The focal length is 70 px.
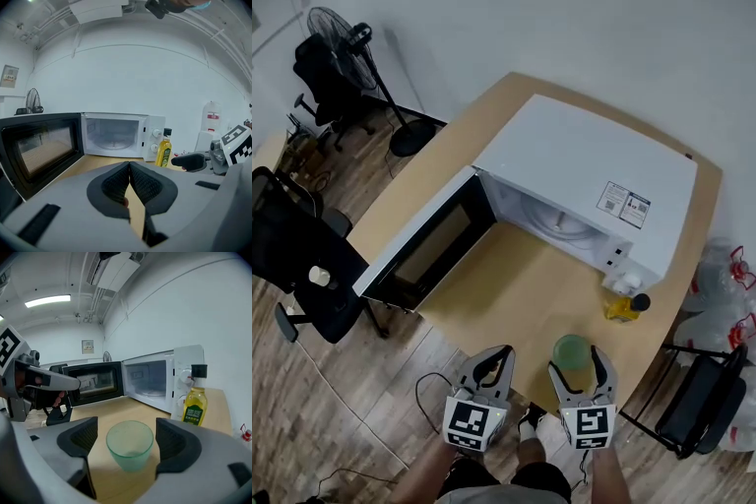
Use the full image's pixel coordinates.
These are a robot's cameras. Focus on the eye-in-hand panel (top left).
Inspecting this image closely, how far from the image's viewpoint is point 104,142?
0.487m

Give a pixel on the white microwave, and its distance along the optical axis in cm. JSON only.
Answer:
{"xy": [117, 135], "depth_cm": 62.1}

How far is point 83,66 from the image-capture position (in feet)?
2.964

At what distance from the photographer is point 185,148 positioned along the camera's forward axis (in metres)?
0.985

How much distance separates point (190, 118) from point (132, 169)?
1.283 m

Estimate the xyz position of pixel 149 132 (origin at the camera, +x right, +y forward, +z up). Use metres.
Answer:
(0.109, 0.329, -0.031)

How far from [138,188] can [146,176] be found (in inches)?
1.09

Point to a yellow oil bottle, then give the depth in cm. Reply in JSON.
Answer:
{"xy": [163, 148], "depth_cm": 27.9}

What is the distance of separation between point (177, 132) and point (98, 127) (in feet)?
3.421

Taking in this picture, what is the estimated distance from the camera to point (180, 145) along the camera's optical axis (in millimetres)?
983

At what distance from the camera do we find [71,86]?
0.960 meters

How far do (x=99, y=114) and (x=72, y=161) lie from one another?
252mm

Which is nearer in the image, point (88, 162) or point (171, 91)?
point (88, 162)

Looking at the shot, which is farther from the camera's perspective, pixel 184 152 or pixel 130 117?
pixel 184 152

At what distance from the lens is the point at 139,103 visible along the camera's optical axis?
953 mm

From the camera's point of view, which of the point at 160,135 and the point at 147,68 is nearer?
the point at 160,135

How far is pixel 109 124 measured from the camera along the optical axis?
622 millimetres

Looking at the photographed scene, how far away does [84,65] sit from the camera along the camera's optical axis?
0.901 meters

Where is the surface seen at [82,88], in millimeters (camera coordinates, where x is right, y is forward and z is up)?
(-654, 957, 556)
